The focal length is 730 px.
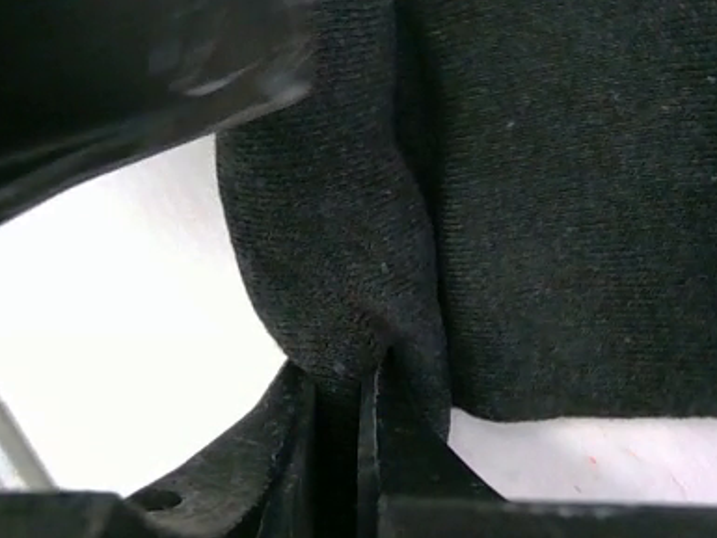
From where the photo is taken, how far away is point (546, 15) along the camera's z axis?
0.395 ft

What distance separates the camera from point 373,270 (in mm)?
125

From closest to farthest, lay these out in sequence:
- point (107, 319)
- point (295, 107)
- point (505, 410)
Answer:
point (295, 107) → point (505, 410) → point (107, 319)

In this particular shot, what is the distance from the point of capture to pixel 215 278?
6.90 inches

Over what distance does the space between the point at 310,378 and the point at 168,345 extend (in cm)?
7.6

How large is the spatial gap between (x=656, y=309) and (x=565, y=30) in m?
0.05

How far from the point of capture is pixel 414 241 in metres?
0.13

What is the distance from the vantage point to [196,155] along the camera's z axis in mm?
167

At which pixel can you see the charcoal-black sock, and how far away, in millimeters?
(658, 149), 118 millimeters

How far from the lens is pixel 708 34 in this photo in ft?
0.36

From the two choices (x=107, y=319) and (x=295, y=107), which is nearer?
(x=295, y=107)

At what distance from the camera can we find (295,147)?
0.12 meters

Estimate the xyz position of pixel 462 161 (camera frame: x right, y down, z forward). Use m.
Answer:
(0.019, -0.019, 0.132)

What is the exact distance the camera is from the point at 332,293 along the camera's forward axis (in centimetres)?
12.4

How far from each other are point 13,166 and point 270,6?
0.102 ft

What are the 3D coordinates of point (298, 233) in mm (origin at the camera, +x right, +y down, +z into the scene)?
(-10, -6, 123)

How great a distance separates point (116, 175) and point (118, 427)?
0.240 ft

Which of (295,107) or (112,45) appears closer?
(112,45)
